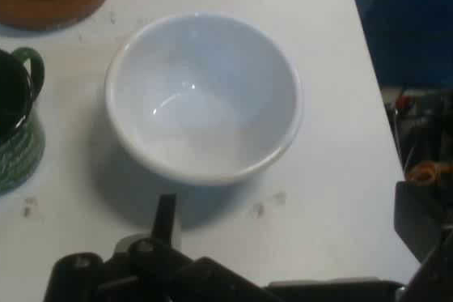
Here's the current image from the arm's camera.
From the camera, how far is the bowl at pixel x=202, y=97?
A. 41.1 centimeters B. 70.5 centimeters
A
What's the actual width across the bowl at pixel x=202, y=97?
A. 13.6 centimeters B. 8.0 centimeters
A
